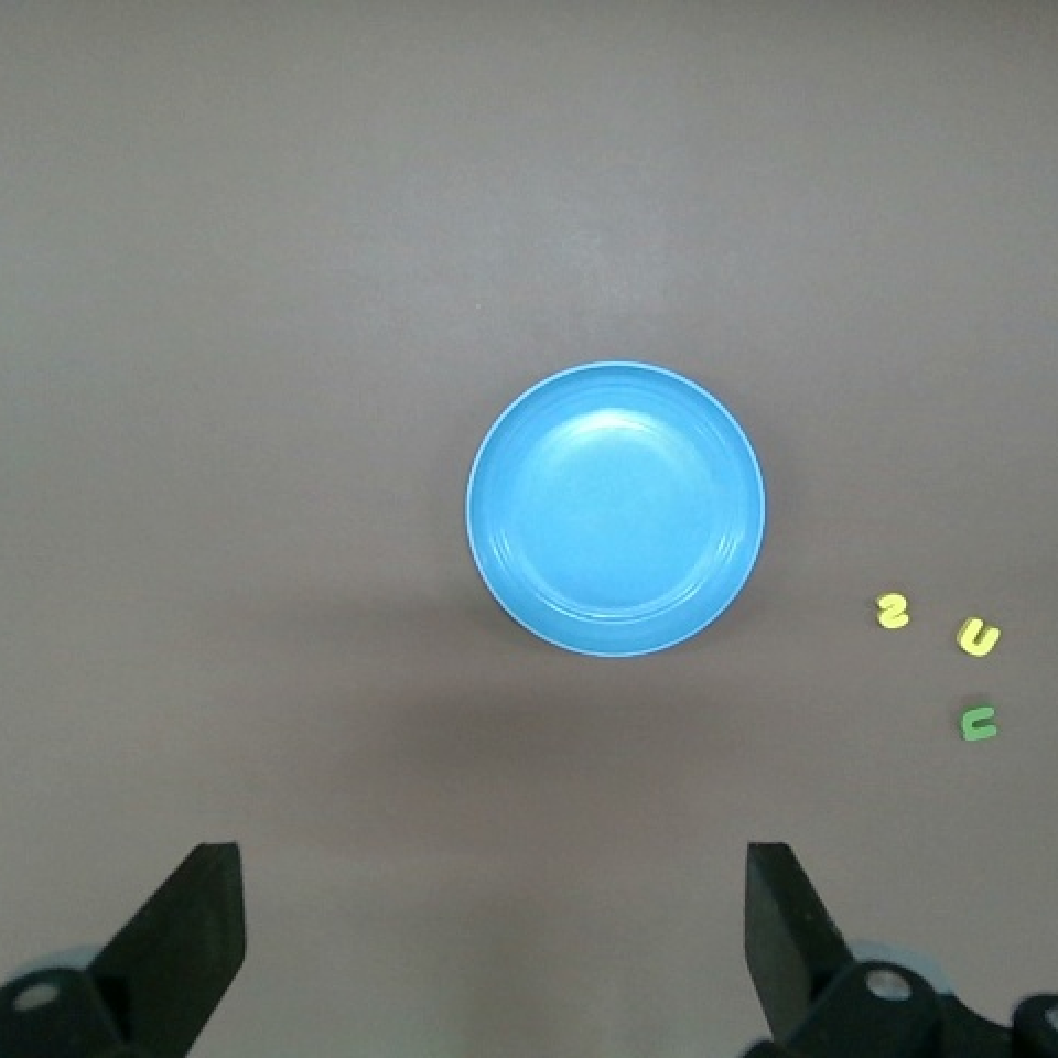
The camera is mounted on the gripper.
How about the blue plate, does it exceed 10 inches across? (yes/no) Answer: no
